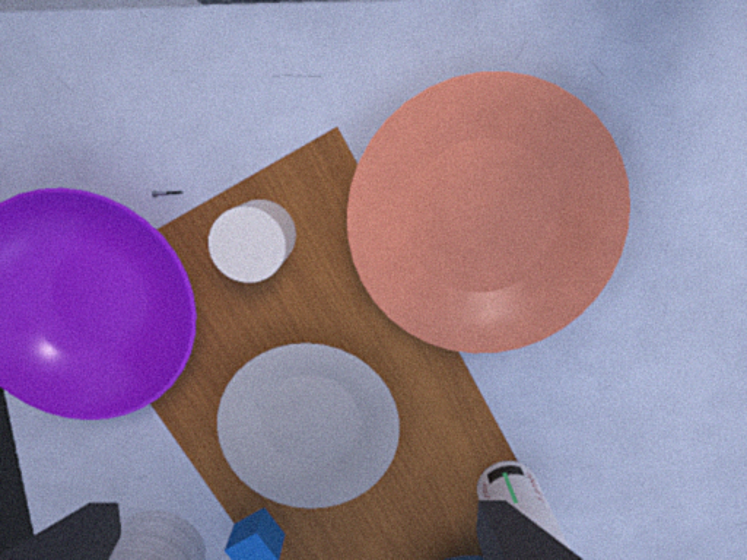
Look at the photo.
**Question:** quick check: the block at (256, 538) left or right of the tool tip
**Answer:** Left.

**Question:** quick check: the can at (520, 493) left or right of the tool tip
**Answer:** Right.

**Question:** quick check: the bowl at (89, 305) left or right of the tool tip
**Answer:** Left.

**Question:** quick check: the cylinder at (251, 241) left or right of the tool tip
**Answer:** Left.

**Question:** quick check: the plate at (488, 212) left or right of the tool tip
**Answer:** Right.

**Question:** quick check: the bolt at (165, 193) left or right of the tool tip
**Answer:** Left.

